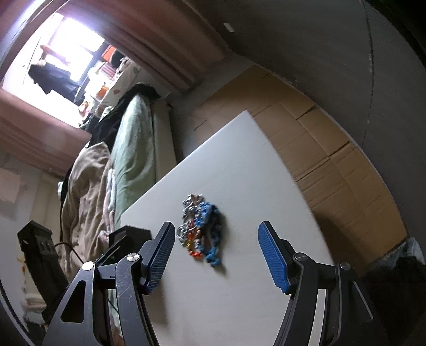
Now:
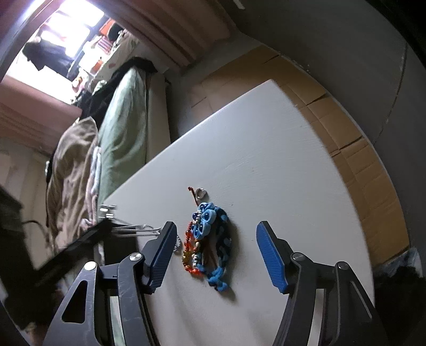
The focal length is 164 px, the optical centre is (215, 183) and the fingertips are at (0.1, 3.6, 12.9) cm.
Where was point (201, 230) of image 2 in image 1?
[202, 220]
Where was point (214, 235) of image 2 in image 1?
[209, 223]
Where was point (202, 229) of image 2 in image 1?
[203, 219]
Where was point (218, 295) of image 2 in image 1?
[213, 270]
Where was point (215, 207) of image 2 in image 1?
[210, 204]
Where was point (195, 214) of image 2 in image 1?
[196, 210]
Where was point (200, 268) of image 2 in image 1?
[200, 248]
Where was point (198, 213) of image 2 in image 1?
[198, 209]
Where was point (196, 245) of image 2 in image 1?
[197, 232]
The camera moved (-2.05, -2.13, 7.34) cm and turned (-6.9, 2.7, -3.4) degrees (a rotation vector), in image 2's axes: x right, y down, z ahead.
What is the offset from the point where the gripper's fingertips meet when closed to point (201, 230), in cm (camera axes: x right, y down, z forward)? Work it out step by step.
Match in image 1: (202, 220)
Lens distortion: small
With the camera's turn undone = (202, 220) rotated by (6.9, -2.7, 3.4) degrees = (193, 199)
Disparity in y = 199 - 230 = -31 px
Pixels from centre = 199 - 183 = 16 px
Depth = (focal length * move down - pixels from centre * move ahead) / disparity = (164 * (-2.13) - 16 * 7.34) / (-31) = (-349.32 - 117.44) / (-31) = -466.76 / (-31) = 15.1 cm
Right of the camera ~ -1.3 cm
Down from the camera ~ 4.5 cm
Offset = (right, down, depth) - fingertips = (-1.3, 4.5, 15.1) - (0.1, 3.6, 12.9) = (-1.4, 0.9, 2.2) cm
Between the fingers? no
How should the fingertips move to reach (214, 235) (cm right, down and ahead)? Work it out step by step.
Match in image 1: (209, 223)
Lens distortion: small
With the camera's turn undone = (209, 223) rotated by (6.9, -2.7, 3.4) degrees = (200, 202)
Disparity in y = 202 - 235 = -33 px
Pixels from centre = 202 - 183 = 19 px
Depth = (focal length * move down - pixels from centre * move ahead) / disparity = (164 * (-2.13) - 19 * 7.34) / (-33) = (-349.32 - 139.46) / (-33) = -488.78 / (-33) = 14.8 cm
Right of the camera ~ -0.1 cm
Down from the camera ~ 4.9 cm
Offset = (right, down, depth) - fingertips = (-0.1, 4.9, 14.8) - (0.1, 3.6, 12.9) = (-0.2, 1.3, 1.9) cm
Between the fingers? maybe
